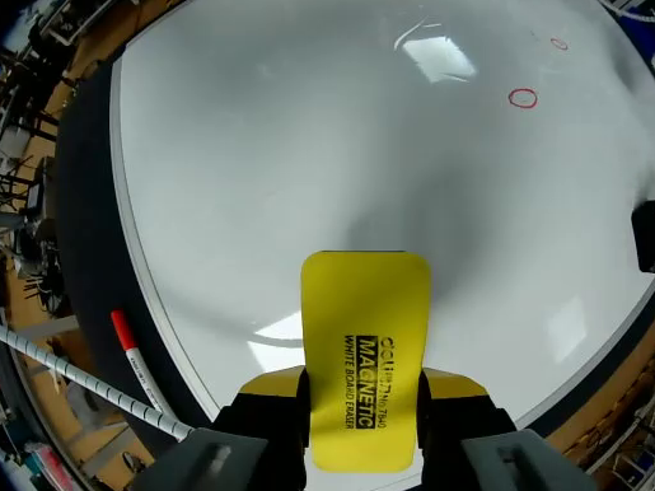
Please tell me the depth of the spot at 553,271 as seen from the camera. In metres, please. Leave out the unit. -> 0.153
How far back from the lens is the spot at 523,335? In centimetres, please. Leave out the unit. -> 15.5
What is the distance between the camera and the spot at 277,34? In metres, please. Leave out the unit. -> 0.181
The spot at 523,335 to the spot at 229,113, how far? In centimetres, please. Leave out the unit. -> 28.3
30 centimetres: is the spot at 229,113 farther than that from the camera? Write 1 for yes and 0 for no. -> 0
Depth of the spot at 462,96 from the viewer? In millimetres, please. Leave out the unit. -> 164
